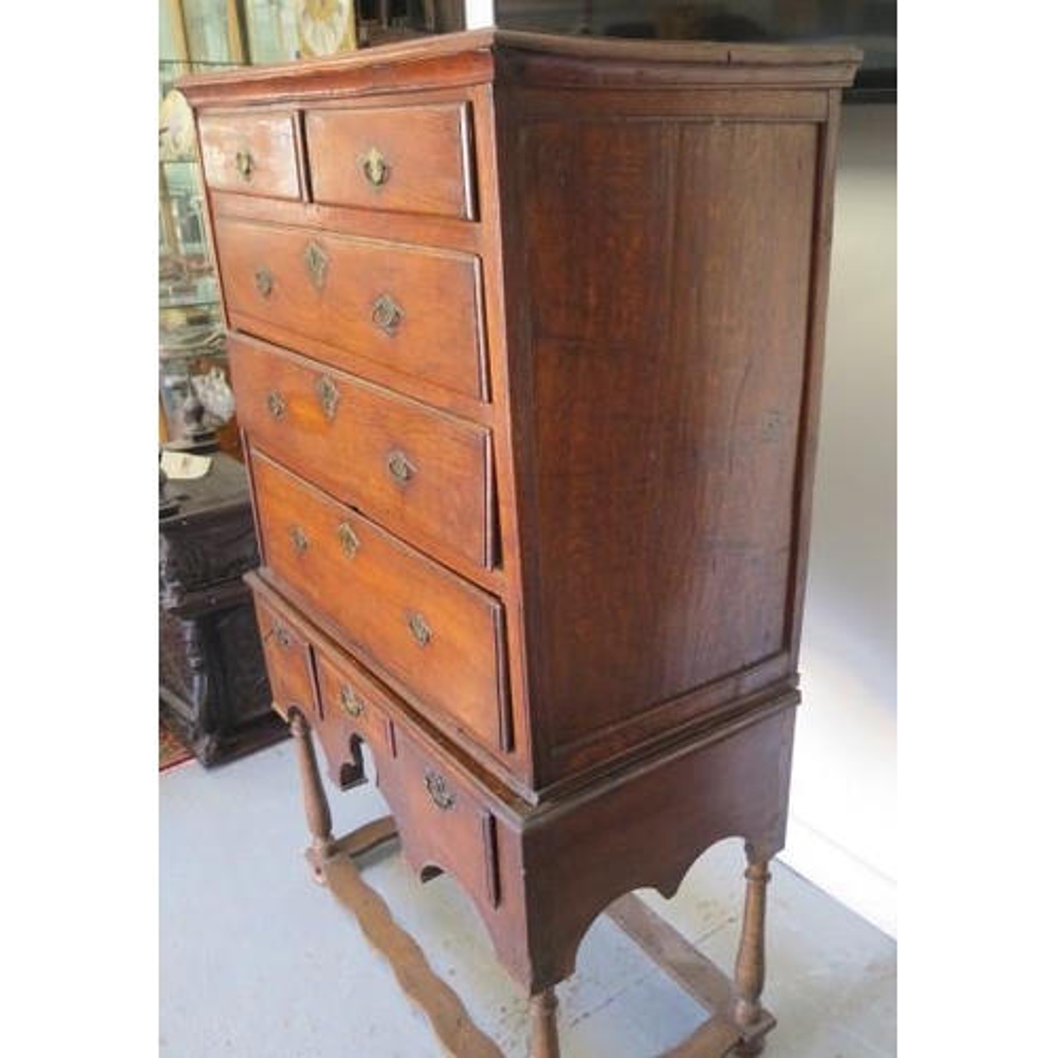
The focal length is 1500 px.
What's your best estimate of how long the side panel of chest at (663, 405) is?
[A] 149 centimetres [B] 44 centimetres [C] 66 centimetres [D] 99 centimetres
D
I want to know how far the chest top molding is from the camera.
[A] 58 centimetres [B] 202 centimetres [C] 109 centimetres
B
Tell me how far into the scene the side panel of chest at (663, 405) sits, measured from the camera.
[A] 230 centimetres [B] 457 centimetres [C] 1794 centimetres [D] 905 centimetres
A
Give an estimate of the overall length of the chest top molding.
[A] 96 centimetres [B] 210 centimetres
A
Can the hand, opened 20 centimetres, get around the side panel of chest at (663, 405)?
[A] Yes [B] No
B
